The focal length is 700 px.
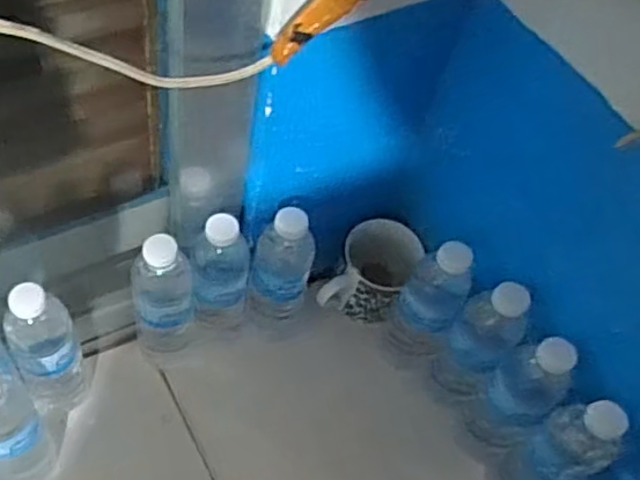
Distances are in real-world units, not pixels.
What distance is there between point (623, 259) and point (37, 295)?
485mm

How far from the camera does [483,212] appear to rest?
71.4 centimetres

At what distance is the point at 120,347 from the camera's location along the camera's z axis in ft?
2.50

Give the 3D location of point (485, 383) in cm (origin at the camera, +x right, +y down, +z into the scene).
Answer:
(15.3, 13.7, 68.3)

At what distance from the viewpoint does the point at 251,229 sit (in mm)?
693

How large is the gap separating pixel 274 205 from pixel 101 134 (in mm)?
312

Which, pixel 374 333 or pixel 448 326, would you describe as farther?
pixel 374 333

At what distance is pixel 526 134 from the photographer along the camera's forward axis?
625mm

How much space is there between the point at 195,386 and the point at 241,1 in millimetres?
424

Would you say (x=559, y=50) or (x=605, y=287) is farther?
(x=605, y=287)

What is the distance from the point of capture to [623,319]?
62.1 cm

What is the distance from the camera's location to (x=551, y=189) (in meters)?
0.63

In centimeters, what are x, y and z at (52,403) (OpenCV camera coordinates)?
(-28.8, 17.5, 70.8)

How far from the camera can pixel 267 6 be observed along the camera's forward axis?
19.58 inches

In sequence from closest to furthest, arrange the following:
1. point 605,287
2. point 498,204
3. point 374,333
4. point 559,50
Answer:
point 559,50 → point 605,287 → point 498,204 → point 374,333

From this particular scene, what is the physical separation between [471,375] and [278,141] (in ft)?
0.97

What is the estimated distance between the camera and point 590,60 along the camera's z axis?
1.772 ft

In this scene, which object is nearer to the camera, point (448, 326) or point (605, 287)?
point (605, 287)

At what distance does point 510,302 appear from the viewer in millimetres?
651

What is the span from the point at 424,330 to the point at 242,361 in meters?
0.19

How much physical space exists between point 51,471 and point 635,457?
0.55m

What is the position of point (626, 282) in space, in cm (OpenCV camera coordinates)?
(24.5, 3.6, 60.6)

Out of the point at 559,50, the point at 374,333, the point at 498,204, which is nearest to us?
the point at 559,50
